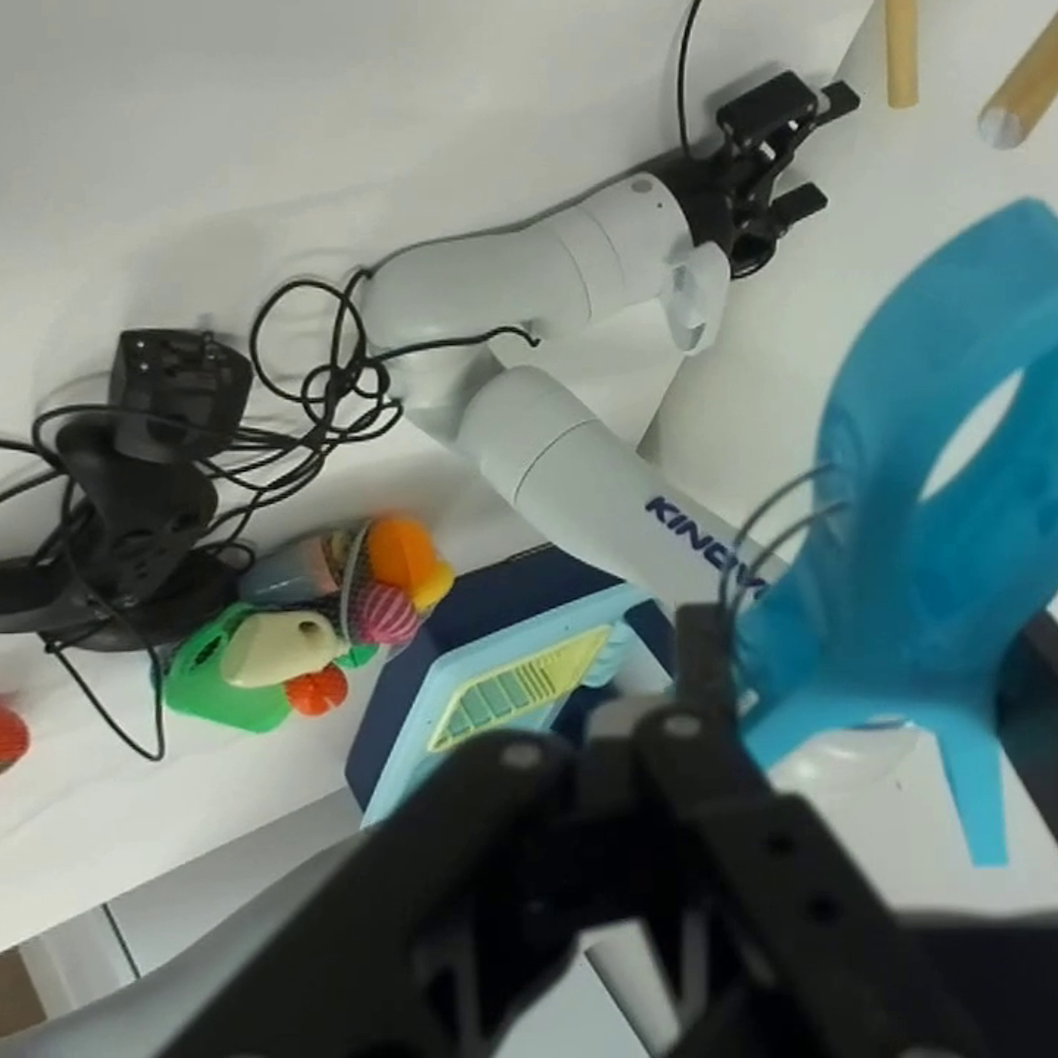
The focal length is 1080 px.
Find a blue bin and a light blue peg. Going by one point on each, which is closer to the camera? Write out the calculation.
Blue bin: pixel (448, 689), depth ≈ 99.1 cm
Light blue peg: pixel (886, 617), depth ≈ 15.0 cm
Comparison: 15.0 < 99.1
Closer: light blue peg
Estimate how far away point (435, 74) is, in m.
0.558
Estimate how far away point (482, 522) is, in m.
1.012
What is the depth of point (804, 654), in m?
0.157
